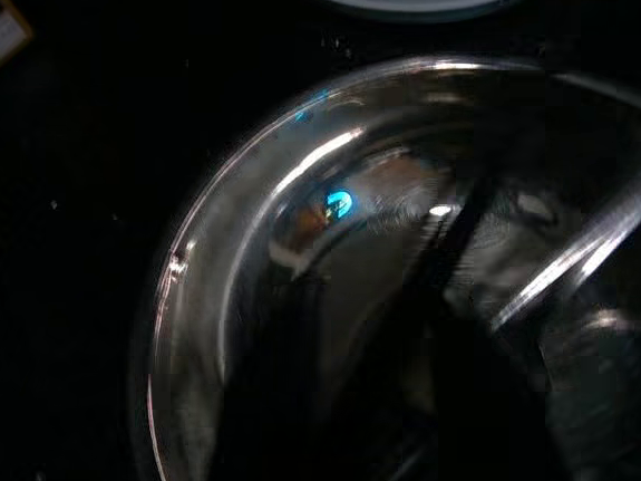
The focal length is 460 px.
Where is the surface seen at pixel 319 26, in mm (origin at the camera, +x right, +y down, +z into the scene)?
(-1, -122, 255)

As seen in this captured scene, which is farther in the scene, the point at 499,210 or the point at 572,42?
the point at 572,42

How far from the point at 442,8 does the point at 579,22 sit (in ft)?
0.236

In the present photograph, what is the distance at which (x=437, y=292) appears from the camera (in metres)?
0.103

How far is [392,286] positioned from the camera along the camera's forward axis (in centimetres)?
11.7

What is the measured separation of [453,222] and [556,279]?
1.17 inches

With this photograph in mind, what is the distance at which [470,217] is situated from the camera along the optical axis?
4.81 inches

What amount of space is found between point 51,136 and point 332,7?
17.9 cm

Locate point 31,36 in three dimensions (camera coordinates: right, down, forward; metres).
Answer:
(-0.187, -0.132, 0.297)

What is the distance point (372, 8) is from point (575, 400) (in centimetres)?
21.8

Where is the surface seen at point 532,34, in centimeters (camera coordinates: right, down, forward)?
(11.1, -10.8, 23.1)

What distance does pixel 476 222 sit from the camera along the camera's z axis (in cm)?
12.1

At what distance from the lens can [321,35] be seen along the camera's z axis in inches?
9.93

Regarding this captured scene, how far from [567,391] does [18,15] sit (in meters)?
0.371

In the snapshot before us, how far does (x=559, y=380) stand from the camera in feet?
0.351

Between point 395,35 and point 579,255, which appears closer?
point 579,255

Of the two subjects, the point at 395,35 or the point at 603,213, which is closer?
the point at 603,213

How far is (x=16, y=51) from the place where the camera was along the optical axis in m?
0.293

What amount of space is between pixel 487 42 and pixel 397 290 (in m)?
0.179

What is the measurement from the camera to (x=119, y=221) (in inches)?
9.41

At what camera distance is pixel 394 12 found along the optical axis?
244mm
